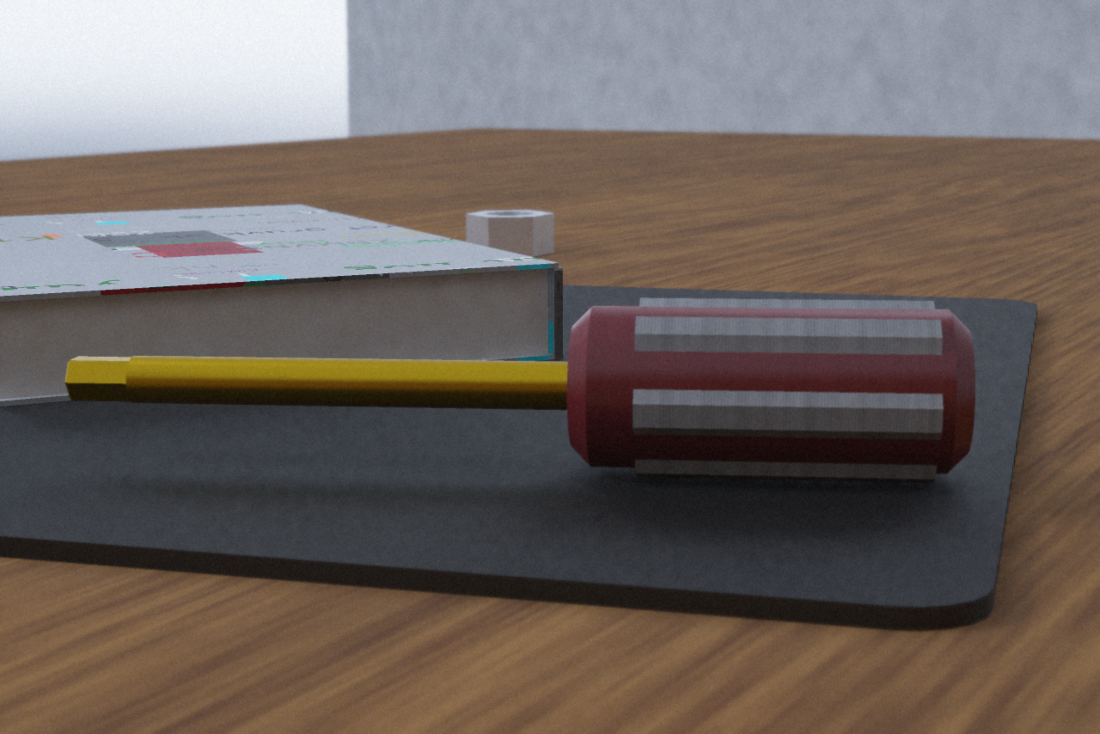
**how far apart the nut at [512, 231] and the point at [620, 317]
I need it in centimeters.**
About 33.0cm.

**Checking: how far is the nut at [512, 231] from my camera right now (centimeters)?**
About 59.4cm.

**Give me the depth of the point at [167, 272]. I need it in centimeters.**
About 36.1cm.

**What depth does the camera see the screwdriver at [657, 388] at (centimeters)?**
About 26.0cm.

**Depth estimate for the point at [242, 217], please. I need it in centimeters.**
About 48.6cm.

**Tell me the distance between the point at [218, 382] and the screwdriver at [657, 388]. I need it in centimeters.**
About 6.8cm.

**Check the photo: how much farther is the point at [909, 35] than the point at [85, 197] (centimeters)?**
About 274.5cm.

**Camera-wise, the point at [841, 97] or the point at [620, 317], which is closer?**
The point at [620, 317].

